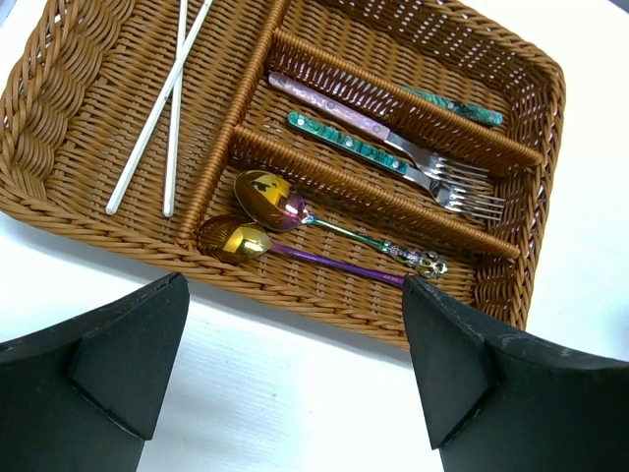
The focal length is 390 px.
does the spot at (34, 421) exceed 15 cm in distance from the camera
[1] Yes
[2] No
2
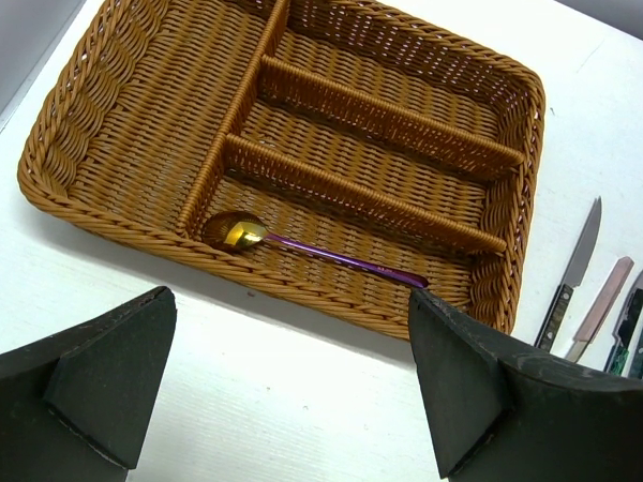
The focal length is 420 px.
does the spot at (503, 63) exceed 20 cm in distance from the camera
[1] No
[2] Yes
2
